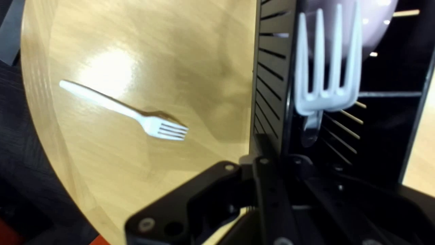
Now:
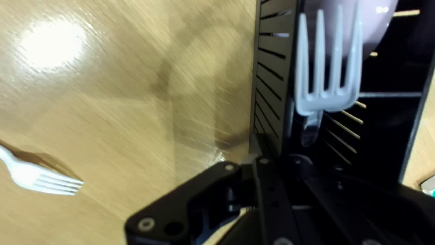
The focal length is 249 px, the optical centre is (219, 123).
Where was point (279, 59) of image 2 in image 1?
moved
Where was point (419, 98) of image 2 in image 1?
moved
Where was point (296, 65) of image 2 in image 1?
moved
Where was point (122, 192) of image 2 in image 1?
[215, 131]
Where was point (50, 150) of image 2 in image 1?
[161, 107]
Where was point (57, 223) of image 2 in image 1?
[173, 166]
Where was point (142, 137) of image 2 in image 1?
[222, 82]
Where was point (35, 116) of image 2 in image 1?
[149, 82]
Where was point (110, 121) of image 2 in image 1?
[198, 75]
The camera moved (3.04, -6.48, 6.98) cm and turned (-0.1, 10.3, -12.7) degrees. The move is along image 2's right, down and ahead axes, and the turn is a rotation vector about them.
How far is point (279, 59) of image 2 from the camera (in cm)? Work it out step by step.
Match in image 1: it moved, so can't triangulate
Depth ≈ 13.0 cm
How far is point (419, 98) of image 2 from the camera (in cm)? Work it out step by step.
Match in image 1: it moved, so can't triangulate
Depth ≈ 12.1 cm
